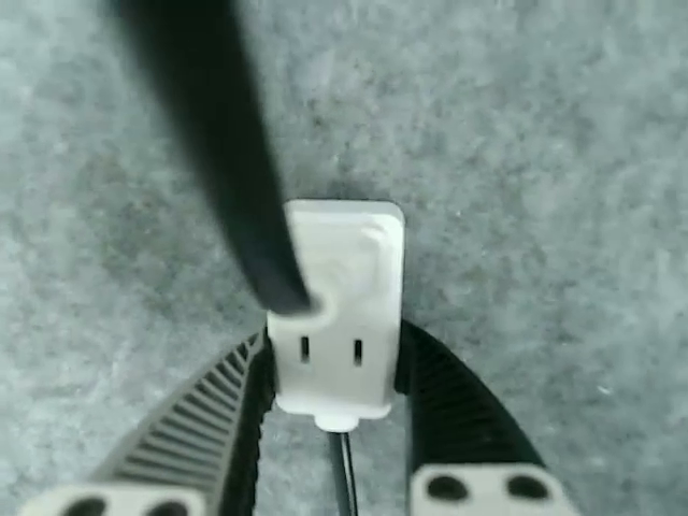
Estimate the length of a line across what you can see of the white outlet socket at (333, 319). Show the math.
Real size: about 5.7 cm
Edge pixels: (325, 430), (342, 200)
Size in the image = sqrt((342 - 325)^2 + (430 - 200)^2) = 231 px
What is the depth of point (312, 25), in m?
0.10
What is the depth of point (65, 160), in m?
0.11
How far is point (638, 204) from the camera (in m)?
0.11
